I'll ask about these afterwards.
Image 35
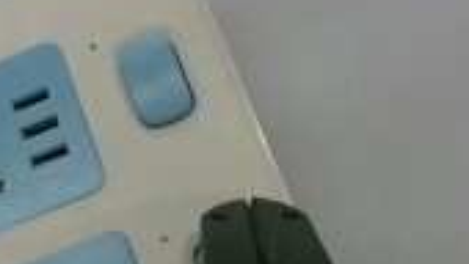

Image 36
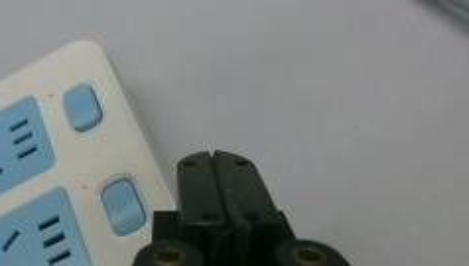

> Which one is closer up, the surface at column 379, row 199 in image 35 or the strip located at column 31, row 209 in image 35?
The strip located at column 31, row 209 in image 35 is closest.
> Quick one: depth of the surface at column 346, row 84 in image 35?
The surface at column 346, row 84 in image 35 sits about 15.0 centimetres away.
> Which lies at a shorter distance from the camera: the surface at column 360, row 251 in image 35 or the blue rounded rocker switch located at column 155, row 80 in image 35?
The blue rounded rocker switch located at column 155, row 80 in image 35 sits closer.
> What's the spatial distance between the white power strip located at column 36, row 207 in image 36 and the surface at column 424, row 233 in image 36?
Around 13.5 centimetres.
